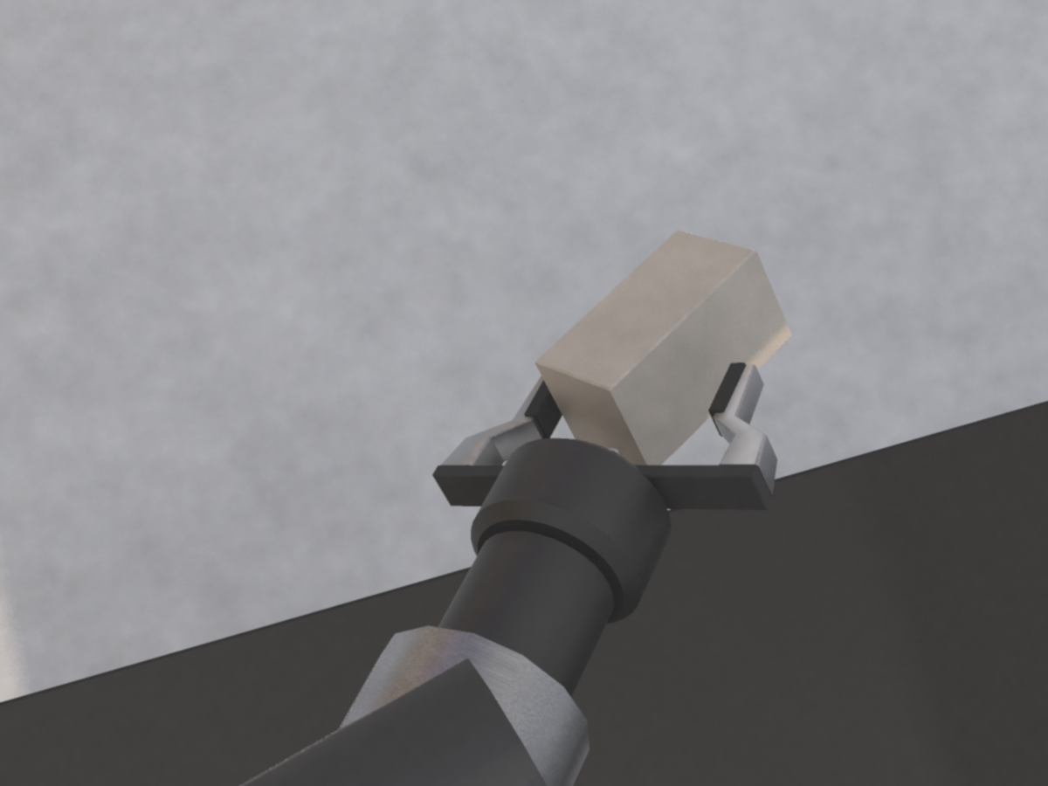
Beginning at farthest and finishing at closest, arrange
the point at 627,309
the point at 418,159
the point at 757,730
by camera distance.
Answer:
the point at 418,159 → the point at 757,730 → the point at 627,309

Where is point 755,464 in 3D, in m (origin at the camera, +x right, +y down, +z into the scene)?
(0.079, 0.024, 0.618)

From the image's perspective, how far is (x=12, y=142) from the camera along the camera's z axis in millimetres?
1560

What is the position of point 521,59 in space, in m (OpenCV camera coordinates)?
(-0.002, -0.290, 1.581)

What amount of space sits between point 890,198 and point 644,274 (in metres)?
0.876

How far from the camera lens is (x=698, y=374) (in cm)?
68.6

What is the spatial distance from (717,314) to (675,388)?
0.032m

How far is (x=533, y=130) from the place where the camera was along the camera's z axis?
1.558 m

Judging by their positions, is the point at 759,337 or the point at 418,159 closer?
the point at 759,337

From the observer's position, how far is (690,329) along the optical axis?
67.7 cm

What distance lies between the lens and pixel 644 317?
685 millimetres

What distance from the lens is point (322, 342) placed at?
4.912 feet

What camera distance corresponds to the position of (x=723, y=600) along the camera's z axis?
79.5 cm

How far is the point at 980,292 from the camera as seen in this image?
1.505m

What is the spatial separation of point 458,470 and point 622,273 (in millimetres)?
847

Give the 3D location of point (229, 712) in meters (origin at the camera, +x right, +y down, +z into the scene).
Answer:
(-0.127, 0.137, 0.782)

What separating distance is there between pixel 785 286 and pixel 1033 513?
0.716 metres

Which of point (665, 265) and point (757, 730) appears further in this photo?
point (757, 730)

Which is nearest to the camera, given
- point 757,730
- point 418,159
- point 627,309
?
point 627,309

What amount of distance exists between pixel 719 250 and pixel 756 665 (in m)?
0.195

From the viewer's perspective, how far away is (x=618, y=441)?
2.249 ft

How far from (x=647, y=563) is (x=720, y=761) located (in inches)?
7.17
